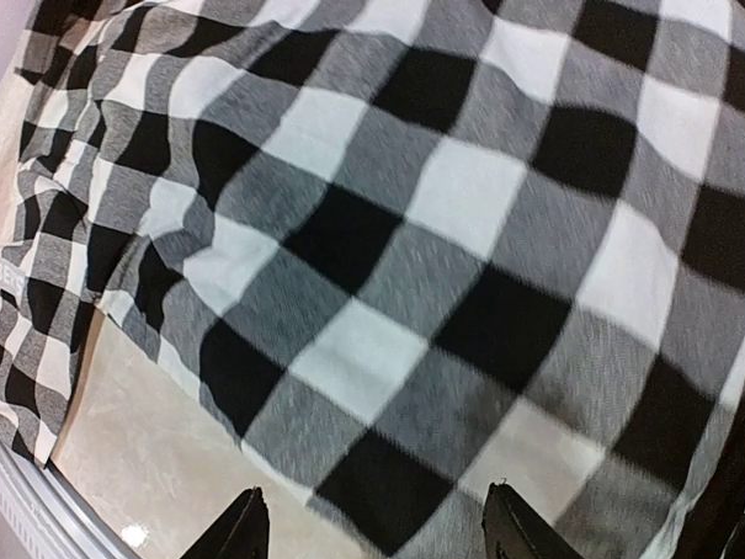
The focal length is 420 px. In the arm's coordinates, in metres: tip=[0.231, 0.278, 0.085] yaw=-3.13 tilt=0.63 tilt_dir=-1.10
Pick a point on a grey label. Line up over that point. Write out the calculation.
Grey label: pixel (6, 276)
Spot straight below the gripper: (420, 458)
Gap right in the image ~ -0.349 m
Gap up in the image ~ 0.097 m
Image right, in the arm's axes = (cos(yaw), sin(yaw)) = (cos(-3.13), sin(-3.13)) = (-1.000, -0.012)
Image up, in the arm's axes = (-sin(yaw), cos(yaw)) = (0.012, -1.000)
Move = gap right * image right + gap up * image up = -0.349 * (-1.000, -0.012) + 0.097 * (0.012, -1.000) = (0.350, -0.093) m
Goal = tip + move = (0.231, 0.278) + (0.350, -0.093) = (0.581, 0.185) m
Length of the move = sqrt(0.350**2 + (-0.093)**2) = 0.362 m
Lined up already (within 0.02 m)? 0.362 >= 0.02, so no
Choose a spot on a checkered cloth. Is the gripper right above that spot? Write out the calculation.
Checkered cloth: pixel (438, 243)
Spot straight below the gripper: (420, 458)
Gap right in the image ~ 0.007 m
Gap up in the image ~ 0.079 m
Image right, in the arm's axes = (cos(yaw), sin(yaw)) = (cos(-3.13), sin(-3.13)) = (-1.000, -0.012)
Image up, in the arm's axes = (-sin(yaw), cos(yaw)) = (0.012, -1.000)
Move = gap right * image right + gap up * image up = 0.007 * (-1.000, -0.012) + 0.079 * (0.012, -1.000) = (-0.006, -0.079) m
Goal = tip + move = (0.231, 0.278) + (-0.006, -0.079) = (0.225, 0.199) m
Length of the move = sqrt((-0.006)**2 + (-0.079)**2) = 0.079 m
Lined up (within 0.02 m)? 0.079 >= 0.02, so no
